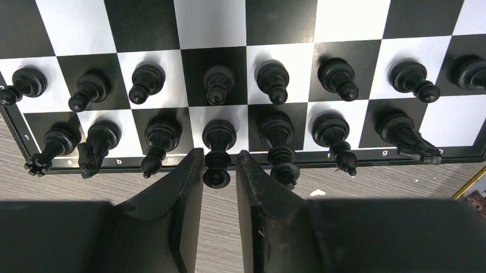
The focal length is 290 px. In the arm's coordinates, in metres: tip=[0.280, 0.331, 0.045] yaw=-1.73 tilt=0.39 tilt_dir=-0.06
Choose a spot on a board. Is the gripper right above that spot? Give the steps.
Board: at (211, 10)
Spot straight below the gripper: (217, 154)
Error right in the image ≈ -0.003 m
Error up in the image ≈ 0.068 m
Image right, in the arm's axes = (cos(yaw), sin(yaw)) = (cos(-1.73), sin(-1.73)) = (-0.159, -0.987)
Image up, in the arm's axes = (-sin(yaw), cos(yaw)) = (0.987, -0.159)
Move = error right * image right + error up * image up = -0.003 * (-0.159, -0.987) + 0.068 * (0.987, -0.159) = (0.068, -0.008) m
Goal = tip + move = (0.280, 0.331) + (0.068, -0.008) = (0.348, 0.323) m
Distance to move = sqrt(0.068^2 + (-0.008)^2) = 0.068 m
Lined up (within 0.02 m)? 0.068 >= 0.02, so no
